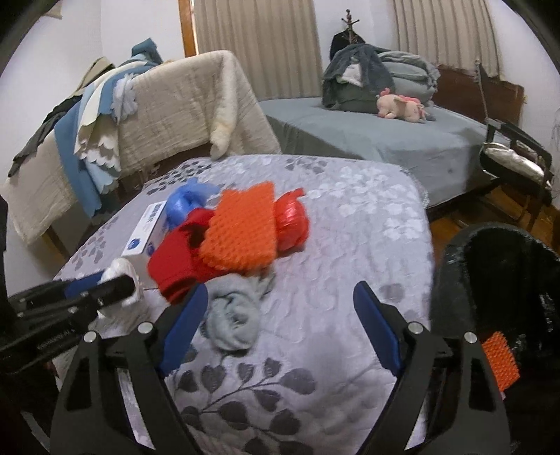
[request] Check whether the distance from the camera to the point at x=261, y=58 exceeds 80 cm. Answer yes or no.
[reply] Yes
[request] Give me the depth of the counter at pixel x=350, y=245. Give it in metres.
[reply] 0.23
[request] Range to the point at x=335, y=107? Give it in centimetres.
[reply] 132
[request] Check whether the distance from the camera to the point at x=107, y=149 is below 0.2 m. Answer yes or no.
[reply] No
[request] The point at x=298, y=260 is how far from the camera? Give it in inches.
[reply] 9
